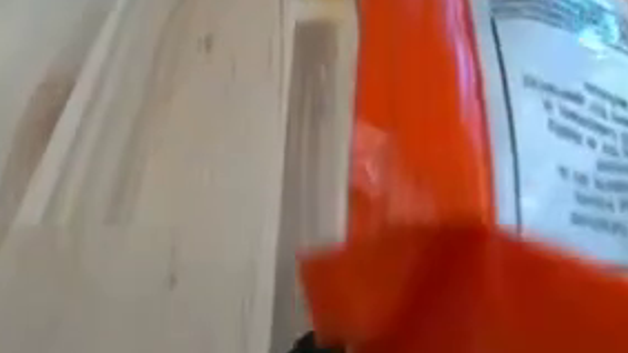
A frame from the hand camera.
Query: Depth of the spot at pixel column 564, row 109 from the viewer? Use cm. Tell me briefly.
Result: Looks like 6.8 centimeters.
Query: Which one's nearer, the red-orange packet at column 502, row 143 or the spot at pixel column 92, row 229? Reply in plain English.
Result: The red-orange packet at column 502, row 143, by the look of it.
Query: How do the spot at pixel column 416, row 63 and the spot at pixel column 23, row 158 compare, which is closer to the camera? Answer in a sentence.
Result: That would be the spot at pixel column 416, row 63.
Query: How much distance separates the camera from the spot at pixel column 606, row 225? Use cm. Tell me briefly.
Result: Approximately 6.0 centimeters.
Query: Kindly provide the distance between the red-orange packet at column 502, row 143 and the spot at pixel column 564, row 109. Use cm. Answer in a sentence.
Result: It comes to 1.0 centimeters.
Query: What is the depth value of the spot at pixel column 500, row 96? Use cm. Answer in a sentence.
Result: It's about 6.8 centimeters away.
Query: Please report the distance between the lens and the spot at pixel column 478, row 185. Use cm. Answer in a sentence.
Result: I'd say 5.9 centimeters.
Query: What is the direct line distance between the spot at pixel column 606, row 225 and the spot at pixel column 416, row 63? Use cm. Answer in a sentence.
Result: I get 2.5 centimeters.
